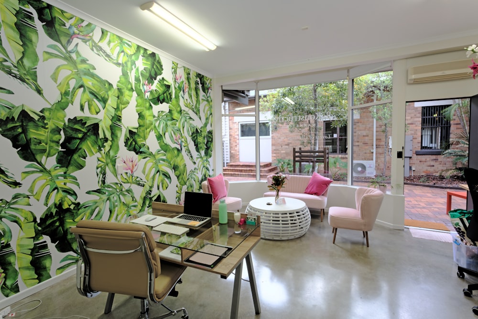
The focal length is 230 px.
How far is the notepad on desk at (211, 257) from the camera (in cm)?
175.0
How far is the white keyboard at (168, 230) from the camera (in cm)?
210.9
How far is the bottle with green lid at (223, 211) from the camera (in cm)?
225.8
